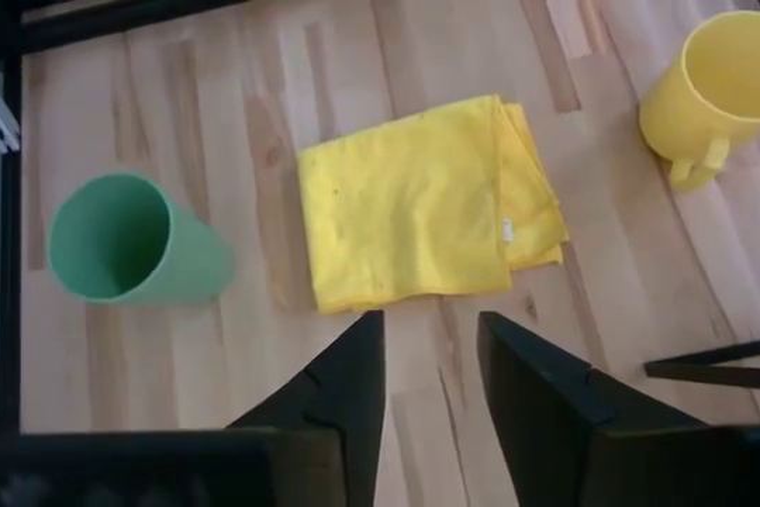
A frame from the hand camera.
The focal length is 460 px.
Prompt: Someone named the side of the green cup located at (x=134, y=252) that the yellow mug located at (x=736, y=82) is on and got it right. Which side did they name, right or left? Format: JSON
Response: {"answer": "right"}

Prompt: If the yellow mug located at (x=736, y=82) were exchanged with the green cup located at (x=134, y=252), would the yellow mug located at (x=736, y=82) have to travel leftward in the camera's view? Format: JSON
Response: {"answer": "yes"}

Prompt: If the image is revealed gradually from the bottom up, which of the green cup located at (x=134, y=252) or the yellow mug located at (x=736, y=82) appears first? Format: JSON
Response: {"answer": "the green cup"}

